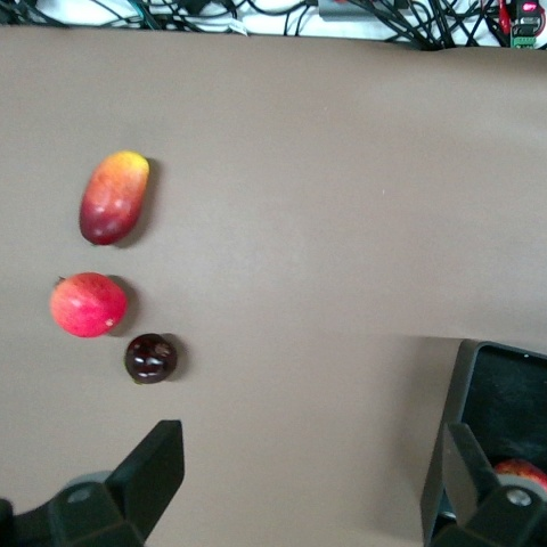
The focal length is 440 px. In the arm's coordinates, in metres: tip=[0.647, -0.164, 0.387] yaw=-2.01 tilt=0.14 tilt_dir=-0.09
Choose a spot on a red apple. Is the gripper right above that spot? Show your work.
Red apple: pixel (88, 302)
Where the gripper would land: (348, 341)
Offset right in the picture ≈ -0.298 m
Offset up in the picture ≈ 0.054 m
Picture right, in the arm's axes = (cos(yaw), sin(yaw)) = (cos(-2.01), sin(-2.01)) = (-0.425, -0.905)
Picture up, in the arm's axes = (-sin(yaw), cos(yaw)) = (0.905, -0.425)
Move = offset right * picture right + offset up * picture up = -0.298 * (-0.425, -0.905) + 0.054 * (0.905, -0.425) = (0.176, 0.247) m
New position = tip + move = (0.647, -0.164) + (0.176, 0.247) = (0.823, 0.083) m
Length of the move = sqrt(0.176^2 + 0.247^2) = 0.303 m
Lined up (within 0.02 m)? 0.303 >= 0.02, so no
